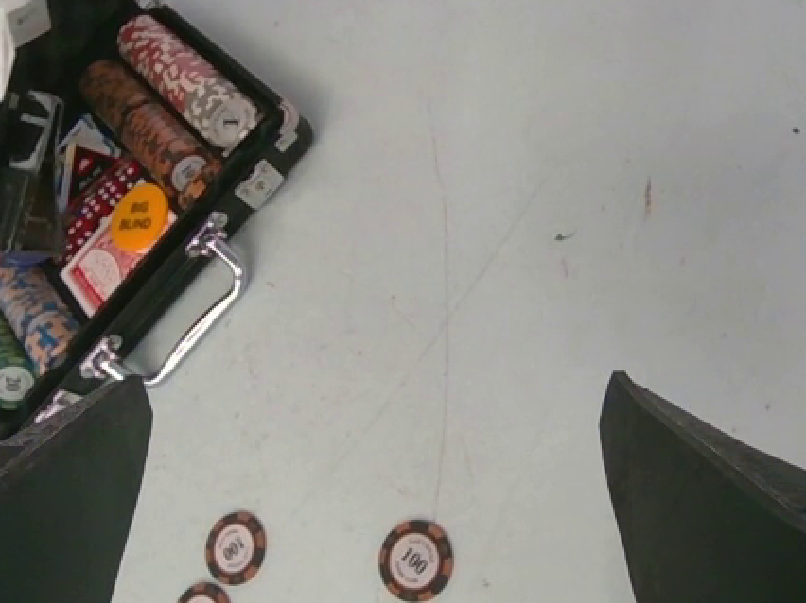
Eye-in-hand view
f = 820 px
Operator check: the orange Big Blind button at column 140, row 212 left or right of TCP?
left
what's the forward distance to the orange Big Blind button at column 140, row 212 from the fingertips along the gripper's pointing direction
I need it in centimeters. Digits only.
32
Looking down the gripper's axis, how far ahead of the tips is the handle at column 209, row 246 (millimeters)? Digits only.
273
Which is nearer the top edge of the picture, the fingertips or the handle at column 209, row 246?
the handle at column 209, row 246
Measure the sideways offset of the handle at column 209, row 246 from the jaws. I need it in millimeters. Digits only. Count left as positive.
105
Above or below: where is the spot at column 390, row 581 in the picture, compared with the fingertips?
below
